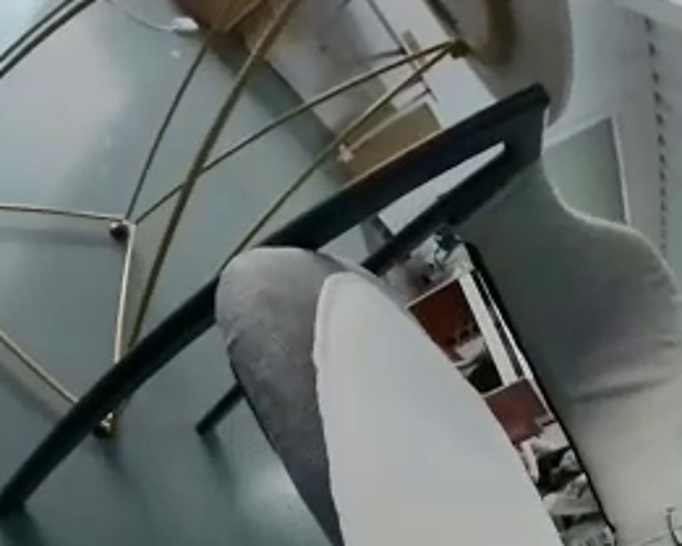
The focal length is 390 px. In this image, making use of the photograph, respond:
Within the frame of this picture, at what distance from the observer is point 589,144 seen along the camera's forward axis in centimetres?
360.1

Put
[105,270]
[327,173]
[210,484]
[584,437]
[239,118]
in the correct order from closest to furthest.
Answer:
1. [584,437]
2. [210,484]
3. [105,270]
4. [239,118]
5. [327,173]

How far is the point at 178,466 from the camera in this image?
1.854ft

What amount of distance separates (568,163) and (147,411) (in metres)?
4.289

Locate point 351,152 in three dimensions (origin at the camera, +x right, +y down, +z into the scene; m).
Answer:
(0.067, -0.970, 3.356)

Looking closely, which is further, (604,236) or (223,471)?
(223,471)

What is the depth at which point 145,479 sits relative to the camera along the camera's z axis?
0.507m

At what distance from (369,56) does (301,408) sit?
3.082m

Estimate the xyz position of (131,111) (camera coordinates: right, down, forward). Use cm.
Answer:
(-56.4, -45.9, 109.5)

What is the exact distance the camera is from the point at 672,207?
11.866 feet

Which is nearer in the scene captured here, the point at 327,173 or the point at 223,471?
the point at 223,471

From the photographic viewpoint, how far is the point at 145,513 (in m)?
0.469

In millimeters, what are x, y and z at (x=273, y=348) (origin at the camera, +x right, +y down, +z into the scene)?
(-30, 32, 174)

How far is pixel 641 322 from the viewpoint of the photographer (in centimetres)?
46.3

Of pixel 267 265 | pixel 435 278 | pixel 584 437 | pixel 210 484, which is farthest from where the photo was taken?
pixel 435 278

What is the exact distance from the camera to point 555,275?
46.0 cm

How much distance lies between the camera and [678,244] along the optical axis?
3.745 meters

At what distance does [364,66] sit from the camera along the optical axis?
9.379ft

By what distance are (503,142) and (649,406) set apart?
41.5 centimetres

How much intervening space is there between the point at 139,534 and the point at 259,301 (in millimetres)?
470

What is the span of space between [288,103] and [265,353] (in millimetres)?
2802

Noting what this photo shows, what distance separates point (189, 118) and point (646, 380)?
1.510 metres

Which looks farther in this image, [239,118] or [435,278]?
[435,278]
